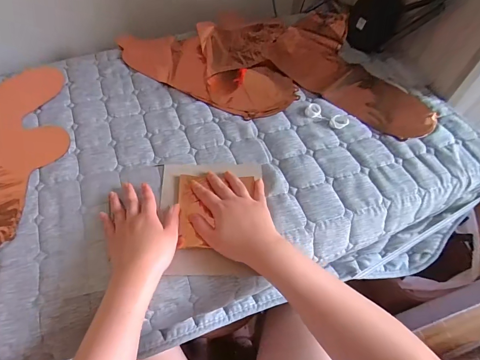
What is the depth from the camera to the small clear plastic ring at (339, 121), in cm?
54.6
